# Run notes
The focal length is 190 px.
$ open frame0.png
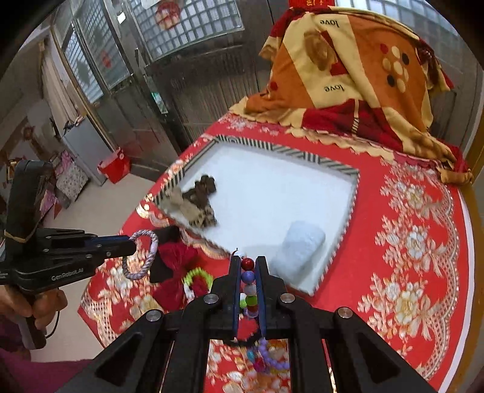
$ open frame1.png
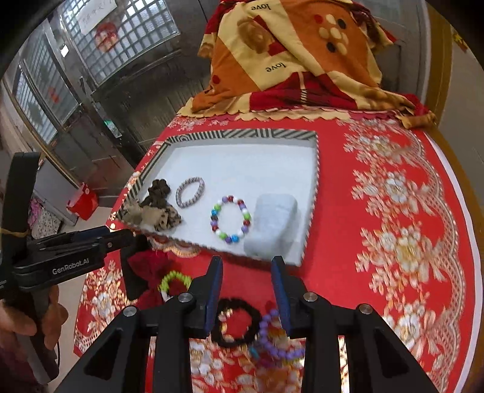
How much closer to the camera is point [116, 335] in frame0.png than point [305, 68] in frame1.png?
0.138 m
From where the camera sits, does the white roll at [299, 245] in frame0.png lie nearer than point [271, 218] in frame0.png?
yes
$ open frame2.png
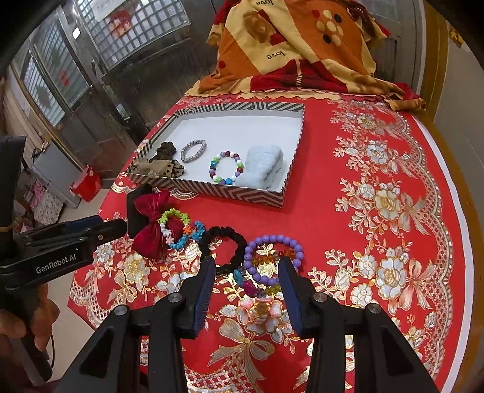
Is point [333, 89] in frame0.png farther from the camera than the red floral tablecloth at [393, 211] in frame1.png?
yes
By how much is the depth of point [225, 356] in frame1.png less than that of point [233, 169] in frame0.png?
0.213 m
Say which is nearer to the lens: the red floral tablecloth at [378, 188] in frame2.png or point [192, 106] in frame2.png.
the red floral tablecloth at [378, 188] in frame2.png
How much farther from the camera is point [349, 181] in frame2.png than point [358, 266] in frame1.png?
0.054 m
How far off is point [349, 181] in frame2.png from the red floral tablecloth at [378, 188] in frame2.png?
0.050 m
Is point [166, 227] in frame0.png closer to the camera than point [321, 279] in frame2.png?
no
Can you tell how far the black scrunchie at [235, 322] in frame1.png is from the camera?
0.194 m
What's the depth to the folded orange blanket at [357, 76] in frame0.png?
0.317 m
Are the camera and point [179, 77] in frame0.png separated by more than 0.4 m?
yes
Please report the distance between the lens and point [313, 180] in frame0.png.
0.324 m
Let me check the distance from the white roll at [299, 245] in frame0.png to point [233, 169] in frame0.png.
0.227 m
